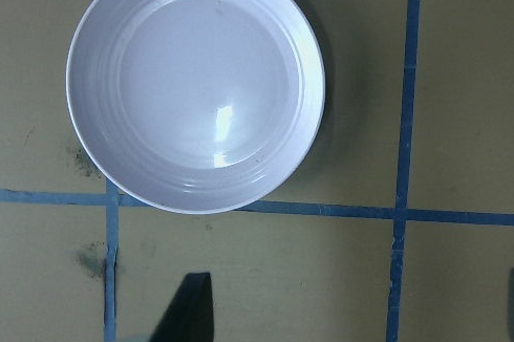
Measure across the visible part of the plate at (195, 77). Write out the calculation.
Real span ≈ 20.0 cm
Edges: (66, 83), (323, 83)
Span in the image = 323 - 66 = 257 px
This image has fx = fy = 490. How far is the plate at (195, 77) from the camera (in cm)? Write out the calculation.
Distance from the camera = focal length × real span / span in the image = 490 × 20.0 / 257 = 38.1 cm
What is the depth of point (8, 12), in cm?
39.9
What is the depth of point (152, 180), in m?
0.39
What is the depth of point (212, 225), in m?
0.41
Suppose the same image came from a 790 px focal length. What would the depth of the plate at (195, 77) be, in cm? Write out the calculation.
Distance from the camera = focal length × real span / span in the image = 790 × 20.0 / 257 = 61.5 cm
